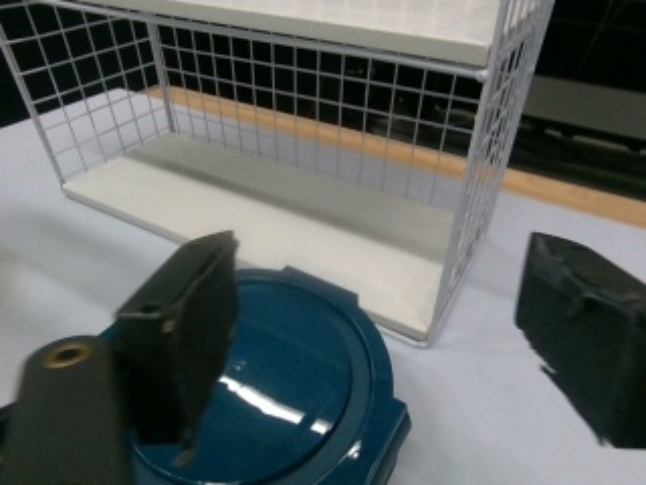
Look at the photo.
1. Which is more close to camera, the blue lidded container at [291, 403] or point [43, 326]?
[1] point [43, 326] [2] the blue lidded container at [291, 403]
2
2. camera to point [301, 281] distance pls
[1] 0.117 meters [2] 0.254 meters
2
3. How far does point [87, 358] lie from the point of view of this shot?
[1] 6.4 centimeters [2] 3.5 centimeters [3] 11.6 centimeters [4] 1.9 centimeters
1
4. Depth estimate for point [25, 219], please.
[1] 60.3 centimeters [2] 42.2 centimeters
2
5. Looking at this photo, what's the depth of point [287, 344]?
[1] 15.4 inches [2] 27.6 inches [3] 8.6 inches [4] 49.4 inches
3
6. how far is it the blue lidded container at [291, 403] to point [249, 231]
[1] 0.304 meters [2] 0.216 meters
2
